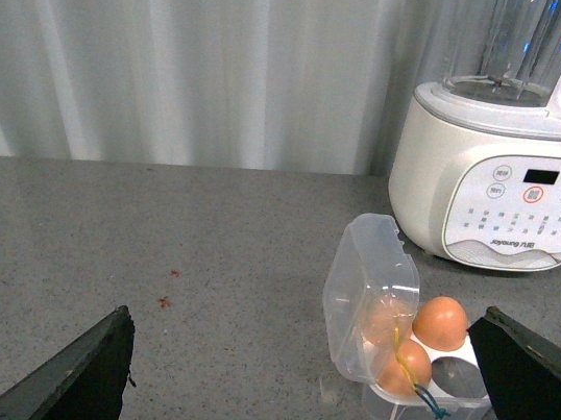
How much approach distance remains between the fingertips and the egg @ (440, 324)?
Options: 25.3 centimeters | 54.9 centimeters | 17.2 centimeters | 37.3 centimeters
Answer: 17.2 centimeters
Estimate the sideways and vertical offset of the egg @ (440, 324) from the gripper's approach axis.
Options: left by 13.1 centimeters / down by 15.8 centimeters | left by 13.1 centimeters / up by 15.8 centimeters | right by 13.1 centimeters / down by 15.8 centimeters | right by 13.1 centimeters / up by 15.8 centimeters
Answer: right by 13.1 centimeters / down by 15.8 centimeters
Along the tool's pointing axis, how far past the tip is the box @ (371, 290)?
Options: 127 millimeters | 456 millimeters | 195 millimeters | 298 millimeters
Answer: 127 millimeters
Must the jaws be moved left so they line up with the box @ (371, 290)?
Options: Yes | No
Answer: No
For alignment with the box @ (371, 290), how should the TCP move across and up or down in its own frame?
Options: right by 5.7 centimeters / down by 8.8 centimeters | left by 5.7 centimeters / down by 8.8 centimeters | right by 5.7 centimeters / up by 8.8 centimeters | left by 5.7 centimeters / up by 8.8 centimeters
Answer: right by 5.7 centimeters / down by 8.8 centimeters
